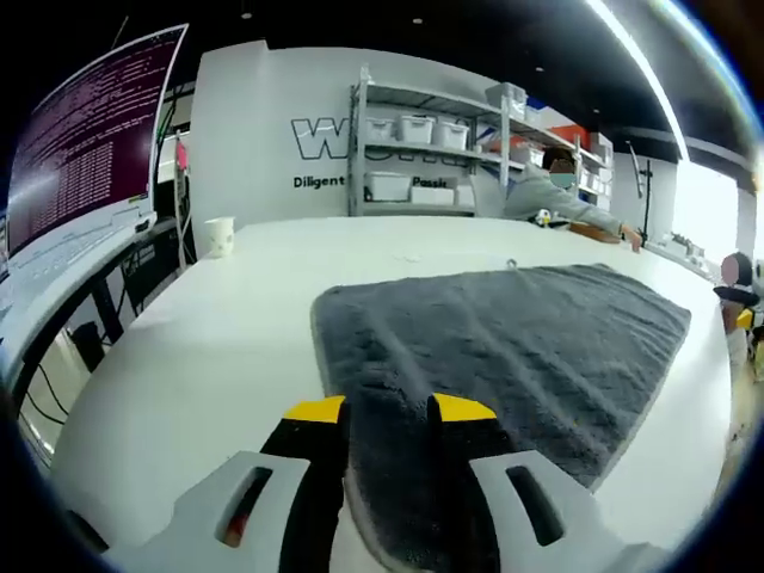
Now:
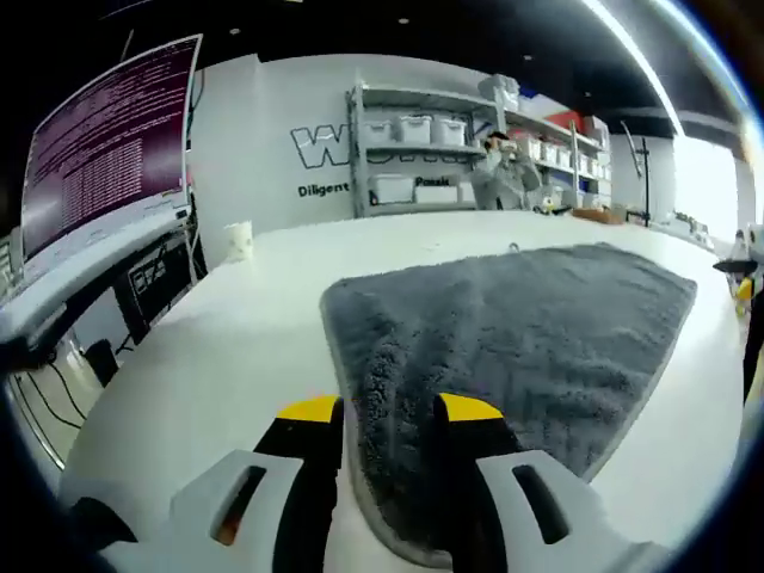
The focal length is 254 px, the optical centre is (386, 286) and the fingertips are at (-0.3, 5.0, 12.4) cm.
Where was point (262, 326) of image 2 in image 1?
[244, 333]
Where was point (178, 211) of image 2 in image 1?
[141, 222]
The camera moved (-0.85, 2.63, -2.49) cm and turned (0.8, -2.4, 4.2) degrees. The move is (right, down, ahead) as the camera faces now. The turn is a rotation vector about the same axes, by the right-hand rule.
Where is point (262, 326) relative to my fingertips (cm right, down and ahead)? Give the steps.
Match in image 1: (244, 333)
Lens distortion: too large to triangulate
Depth by eye ≈ 23.9 cm
Right of the camera ≈ -13.0 cm
Down from the camera ≈ 4.2 cm
From the fingertips = (right, down, depth) - fingertips = (-13.0, 4.2, 23.9) - (-0.3, 5.0, 12.4) = (-12.7, -0.8, 11.5) cm
Is that point where the fingertips would close? no
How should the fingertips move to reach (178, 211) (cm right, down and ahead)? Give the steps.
Match in image 1: (141, 222)
Lens distortion: too large to triangulate
Depth by eye ≈ 15.7 cm
Right of the camera ≈ -18.0 cm
Down from the camera ≈ -6.4 cm
From the fingertips = (right, down, depth) - fingertips = (-18.0, -6.4, 15.7) - (-0.3, 5.0, 12.4) = (-17.7, -11.4, 3.3) cm
Is that point where the fingertips would close? no
